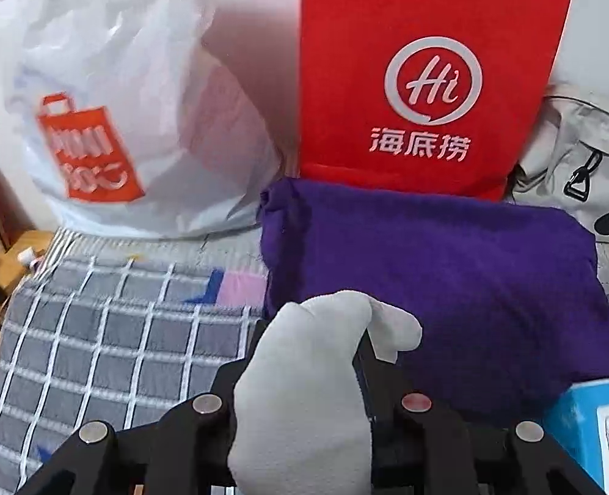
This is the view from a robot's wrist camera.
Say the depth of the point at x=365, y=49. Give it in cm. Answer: The camera is 26.5 cm from the point at x=365, y=49.
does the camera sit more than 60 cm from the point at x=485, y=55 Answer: no
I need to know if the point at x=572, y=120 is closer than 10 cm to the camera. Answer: no
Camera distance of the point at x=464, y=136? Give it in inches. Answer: I'd estimate 12.4 in.
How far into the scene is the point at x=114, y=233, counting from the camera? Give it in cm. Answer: Looks like 34.3 cm.
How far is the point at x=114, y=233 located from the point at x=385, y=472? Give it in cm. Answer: It comes to 34.9 cm.
